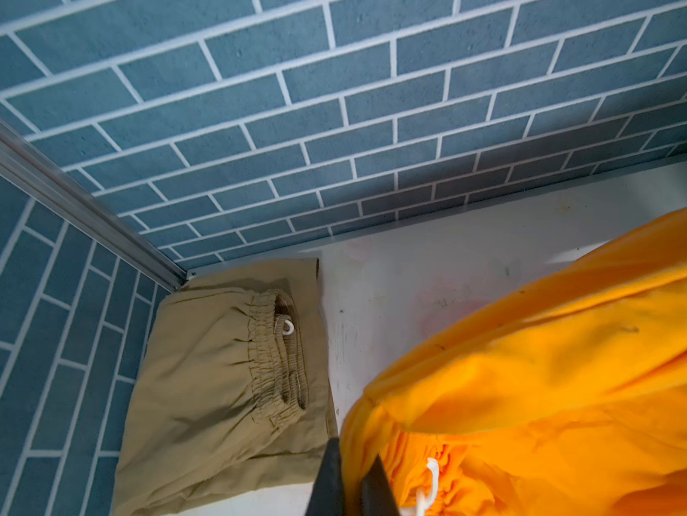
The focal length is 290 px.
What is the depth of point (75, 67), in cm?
26.8
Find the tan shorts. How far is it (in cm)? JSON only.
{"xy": [232, 422], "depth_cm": 34.2}
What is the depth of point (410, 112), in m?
0.364
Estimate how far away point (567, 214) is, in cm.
46.7
